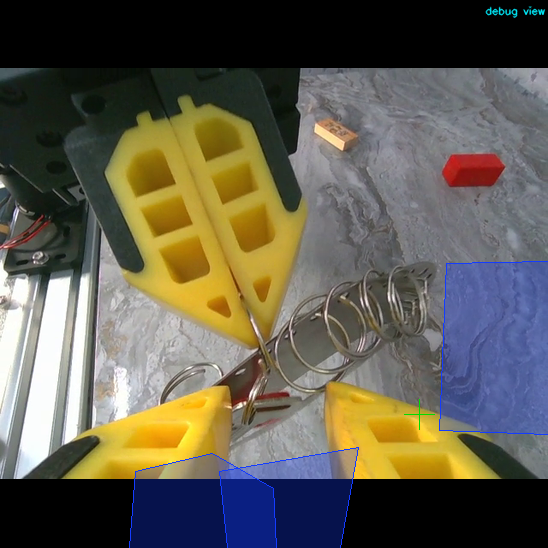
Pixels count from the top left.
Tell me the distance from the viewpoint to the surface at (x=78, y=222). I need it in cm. approx. 36.0 cm
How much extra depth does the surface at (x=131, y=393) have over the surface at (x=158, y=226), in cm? approx. 17.8 cm
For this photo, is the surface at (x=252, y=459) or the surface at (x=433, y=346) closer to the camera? the surface at (x=252, y=459)
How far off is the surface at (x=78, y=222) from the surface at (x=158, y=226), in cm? approx. 33.2 cm
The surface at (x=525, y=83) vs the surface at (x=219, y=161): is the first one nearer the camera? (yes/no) no
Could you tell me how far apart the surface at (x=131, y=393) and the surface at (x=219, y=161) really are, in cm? approx. 24.0 cm
